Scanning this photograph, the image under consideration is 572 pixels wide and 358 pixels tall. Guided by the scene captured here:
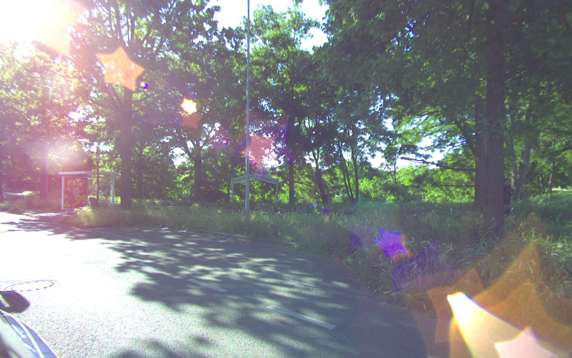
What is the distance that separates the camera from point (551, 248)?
4974 mm

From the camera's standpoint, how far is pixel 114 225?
41.4 feet

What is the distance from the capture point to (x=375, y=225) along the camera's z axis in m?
7.43

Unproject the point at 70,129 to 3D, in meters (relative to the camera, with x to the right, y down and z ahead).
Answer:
(-16.03, -3.55, 23.63)

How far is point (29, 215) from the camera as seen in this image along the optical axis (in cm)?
1886

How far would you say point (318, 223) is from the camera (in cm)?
831

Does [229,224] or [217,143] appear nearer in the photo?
[229,224]

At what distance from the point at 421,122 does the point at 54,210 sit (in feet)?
92.5

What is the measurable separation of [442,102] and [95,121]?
2631 cm

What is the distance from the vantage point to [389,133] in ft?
76.7

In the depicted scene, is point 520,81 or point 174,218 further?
point 174,218

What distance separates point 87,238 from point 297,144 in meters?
8.82

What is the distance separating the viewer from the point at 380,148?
21416 mm

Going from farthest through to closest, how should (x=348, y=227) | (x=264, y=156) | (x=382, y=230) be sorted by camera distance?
(x=264, y=156)
(x=348, y=227)
(x=382, y=230)

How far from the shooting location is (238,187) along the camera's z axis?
2741 centimetres

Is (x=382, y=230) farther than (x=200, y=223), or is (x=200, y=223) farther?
(x=200, y=223)

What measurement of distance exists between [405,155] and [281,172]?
9341 mm

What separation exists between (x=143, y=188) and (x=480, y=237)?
107ft

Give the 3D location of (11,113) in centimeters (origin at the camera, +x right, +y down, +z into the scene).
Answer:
(-2040, -473, 2361)

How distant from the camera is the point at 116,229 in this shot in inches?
481

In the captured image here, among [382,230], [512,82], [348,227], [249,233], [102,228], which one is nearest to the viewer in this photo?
[512,82]

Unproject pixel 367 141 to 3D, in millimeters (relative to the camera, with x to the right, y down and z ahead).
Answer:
(5672, -2494, 22105)

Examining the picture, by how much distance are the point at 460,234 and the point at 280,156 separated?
12376mm
